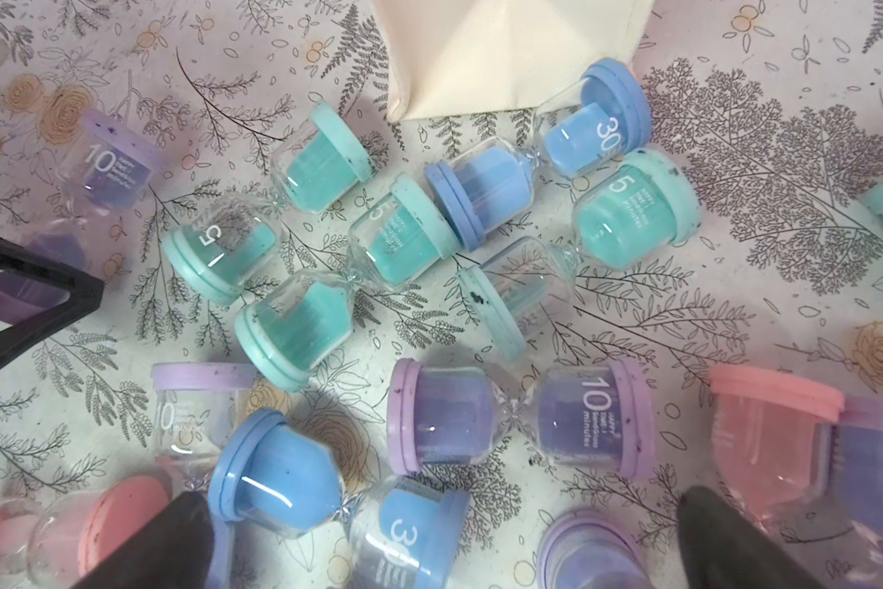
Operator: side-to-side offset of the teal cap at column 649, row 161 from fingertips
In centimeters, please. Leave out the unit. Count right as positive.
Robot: 8.6
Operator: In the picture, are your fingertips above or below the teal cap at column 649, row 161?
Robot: below
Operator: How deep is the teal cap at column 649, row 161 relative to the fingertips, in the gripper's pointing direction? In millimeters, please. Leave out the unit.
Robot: 133
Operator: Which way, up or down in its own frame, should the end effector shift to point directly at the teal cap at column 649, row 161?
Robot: up
